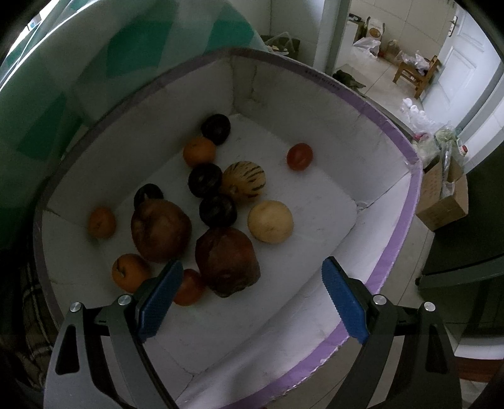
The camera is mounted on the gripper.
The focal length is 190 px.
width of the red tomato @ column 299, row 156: 3.3 centimetres
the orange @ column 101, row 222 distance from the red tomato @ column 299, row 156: 25.8 centimetres
